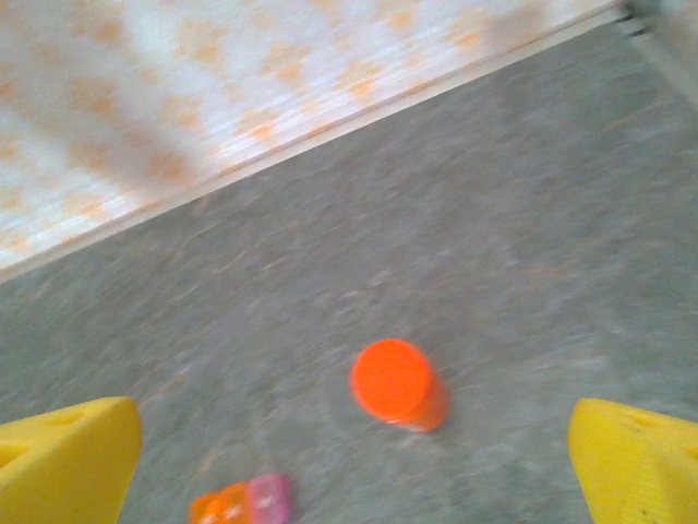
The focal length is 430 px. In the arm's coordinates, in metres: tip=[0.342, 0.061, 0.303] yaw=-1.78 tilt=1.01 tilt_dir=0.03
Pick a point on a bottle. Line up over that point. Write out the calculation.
Bottle: at (398, 382)
Going straight down, the gripper lands at: (484, 474)
Gap right in the image ≈ -0.037 m
Gap up in the image ≈ 0.049 m
Image right, in the arm's axes = (cos(yaw), sin(yaw)) = (cos(-1.78), sin(-1.78)) = (-0.208, -0.978)
Image up, in the arm's axes = (-sin(yaw), cos(yaw)) = (0.978, -0.208)
Move = gap right · image right + gap up · image up = -0.037 · (-0.208, -0.978) + 0.049 · (0.978, -0.208) = (0.056, 0.026) m
Target = tip + move = (0.342, 0.061) + (0.056, 0.026) = (0.398, 0.087) m
Distance to move = √(0.056² + 0.026²) = 0.062 m
Already lined up (within 0.02 m)? 0.062 ≥ 0.02, so no
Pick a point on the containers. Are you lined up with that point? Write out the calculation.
Containers: at (242, 502)
Going straight down, the gripper lands at: (484, 474)
Gap right in the image ≈ -0.198 m
Gap up in the image ≈ -0.020 m
Image right, in the arm's axes = (cos(yaw), sin(yaw)) = (cos(-1.78), sin(-1.78)) = (-0.208, -0.978)
Image up, in the arm's axes = (-sin(yaw), cos(yaw)) = (0.978, -0.208)
Move = gap right · image right + gap up · image up = -0.198 · (-0.208, -0.978) + (-0.020) · (0.978, -0.208) = (0.022, 0.198) m
Target = tip + move = (0.342, 0.061) + (0.022, 0.198) = (0.364, 0.259) m
Distance to move = √(0.022² + 0.198²) = 0.199 m
Lined up (within 0.02 m)? 0.199 ≥ 0.02, so no
